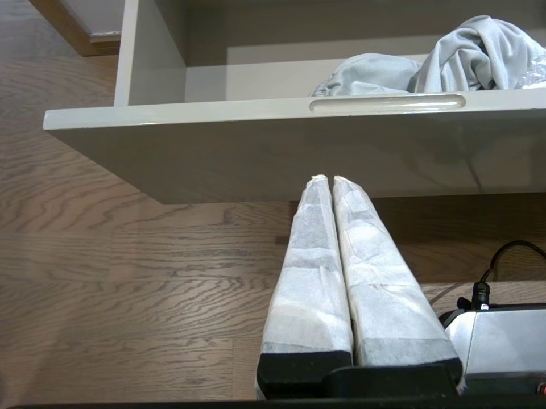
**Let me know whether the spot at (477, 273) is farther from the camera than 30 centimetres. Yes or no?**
Yes.

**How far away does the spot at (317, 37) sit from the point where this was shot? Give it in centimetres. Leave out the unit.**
55.5

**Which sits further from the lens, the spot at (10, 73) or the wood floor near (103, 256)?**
spot at (10, 73)

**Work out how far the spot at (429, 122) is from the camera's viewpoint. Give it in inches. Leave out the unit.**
11.6

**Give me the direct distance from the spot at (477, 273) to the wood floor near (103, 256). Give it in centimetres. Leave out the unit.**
88.3

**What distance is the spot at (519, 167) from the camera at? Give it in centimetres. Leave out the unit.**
37.4

